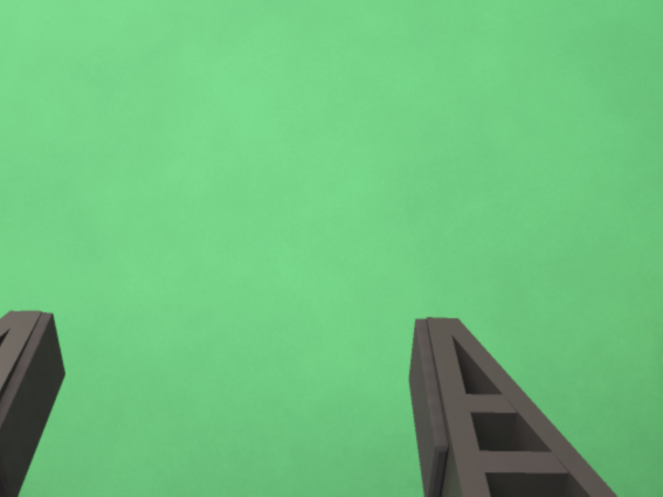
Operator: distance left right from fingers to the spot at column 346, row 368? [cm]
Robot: right: 1.8 cm
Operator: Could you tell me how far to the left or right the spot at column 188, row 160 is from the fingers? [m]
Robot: left: 0.024 m
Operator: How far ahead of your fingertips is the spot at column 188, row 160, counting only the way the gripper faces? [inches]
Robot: 4.2 in
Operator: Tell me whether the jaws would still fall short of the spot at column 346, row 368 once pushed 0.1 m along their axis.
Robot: no
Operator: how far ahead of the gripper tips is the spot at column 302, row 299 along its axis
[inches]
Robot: 2.9 in
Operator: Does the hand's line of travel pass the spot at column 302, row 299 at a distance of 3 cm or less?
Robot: no
